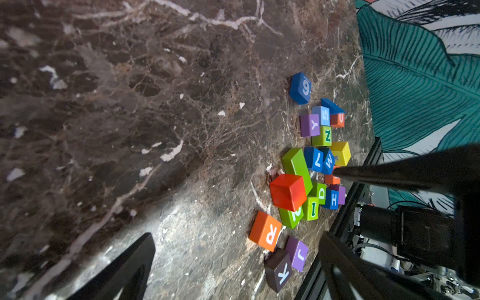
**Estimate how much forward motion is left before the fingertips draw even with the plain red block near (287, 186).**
Roughly 8.2 centimeters.

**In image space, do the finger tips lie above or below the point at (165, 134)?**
In the photo, the finger tips are below the point at (165, 134).

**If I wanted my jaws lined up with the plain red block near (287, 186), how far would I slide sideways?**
5.6 centimeters to the right or so.

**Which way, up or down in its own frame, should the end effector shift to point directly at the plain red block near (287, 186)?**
Go down.

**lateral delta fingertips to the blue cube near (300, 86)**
From here, 8.7 centimeters to the right.

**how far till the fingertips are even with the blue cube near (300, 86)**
Approx. 17.2 centimeters.

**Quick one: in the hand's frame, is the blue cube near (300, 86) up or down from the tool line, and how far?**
It's 5.2 centimeters up.

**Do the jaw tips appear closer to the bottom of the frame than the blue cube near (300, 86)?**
Yes.

